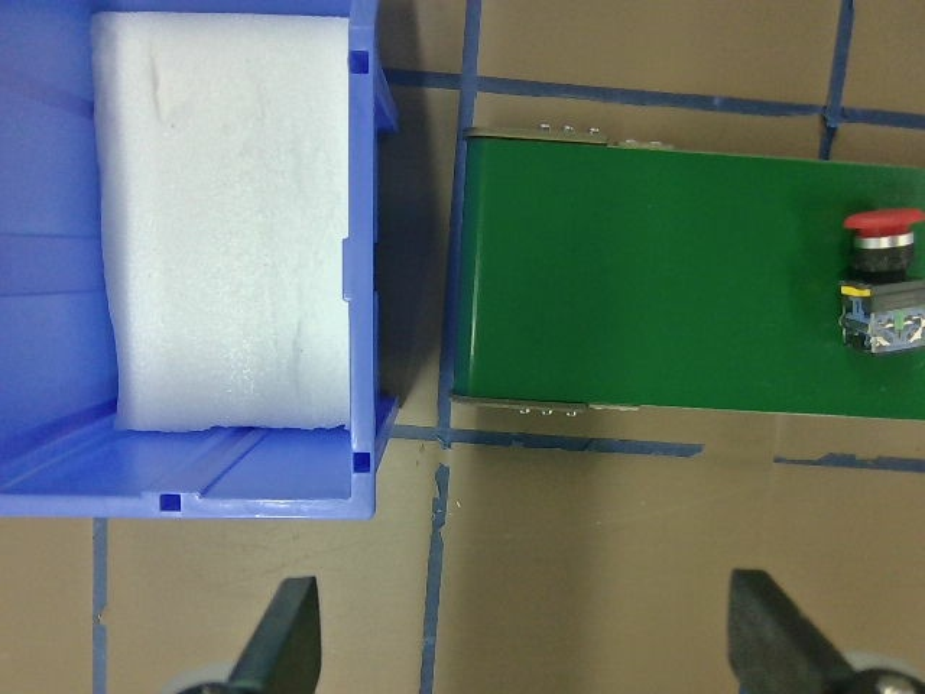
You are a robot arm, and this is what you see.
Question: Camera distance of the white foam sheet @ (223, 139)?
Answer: Depth: 414 mm.

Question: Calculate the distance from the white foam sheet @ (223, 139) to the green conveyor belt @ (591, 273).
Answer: 240 mm

